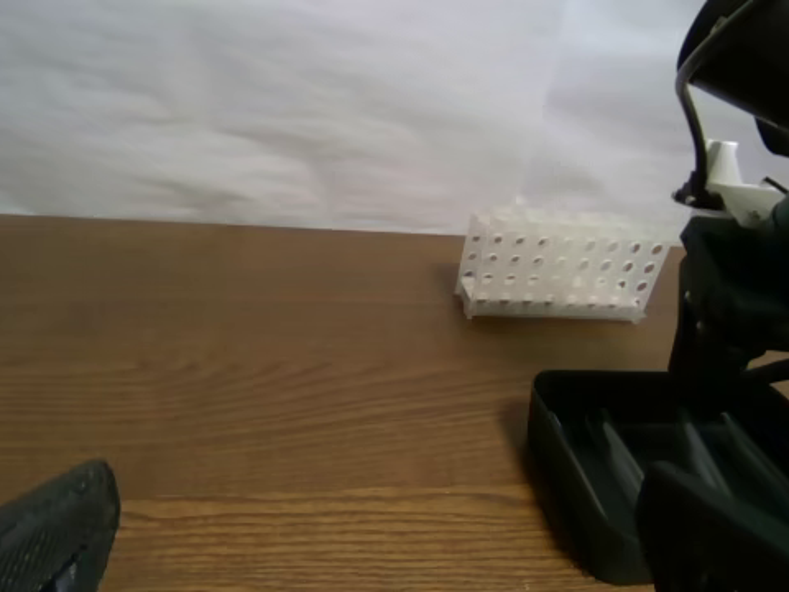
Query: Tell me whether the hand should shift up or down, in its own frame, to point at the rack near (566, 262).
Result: down
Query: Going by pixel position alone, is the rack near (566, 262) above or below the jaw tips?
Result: above
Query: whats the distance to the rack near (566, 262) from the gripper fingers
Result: 0.431 m
